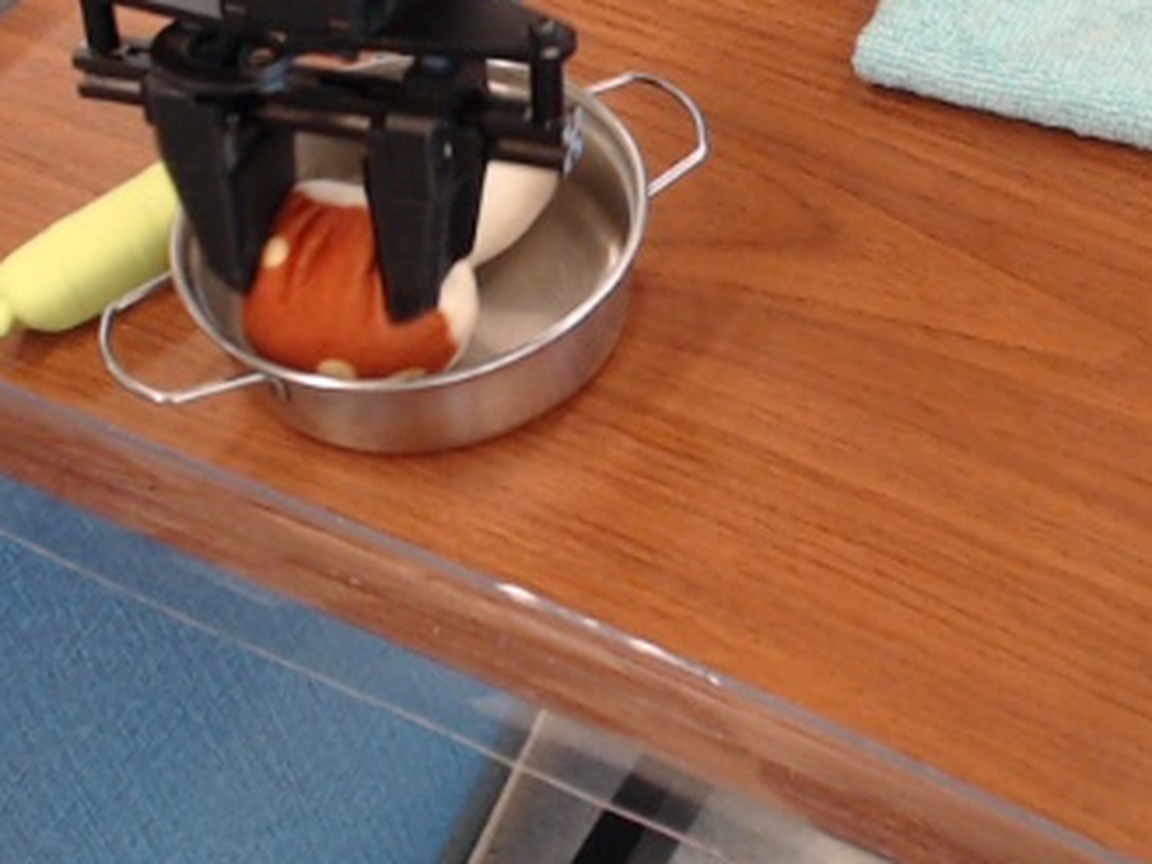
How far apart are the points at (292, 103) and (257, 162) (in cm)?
2.5
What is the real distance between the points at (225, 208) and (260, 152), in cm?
1.7
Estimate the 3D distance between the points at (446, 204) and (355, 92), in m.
0.028
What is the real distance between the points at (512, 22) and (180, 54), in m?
0.068
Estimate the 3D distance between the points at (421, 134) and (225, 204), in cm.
5.1
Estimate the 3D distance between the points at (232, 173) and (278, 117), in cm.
1.6
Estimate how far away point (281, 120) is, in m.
0.417
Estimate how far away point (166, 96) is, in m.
0.408
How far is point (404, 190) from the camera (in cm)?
40.8
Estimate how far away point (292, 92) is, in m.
0.413
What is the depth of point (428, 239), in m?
0.414
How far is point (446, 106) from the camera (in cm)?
40.2
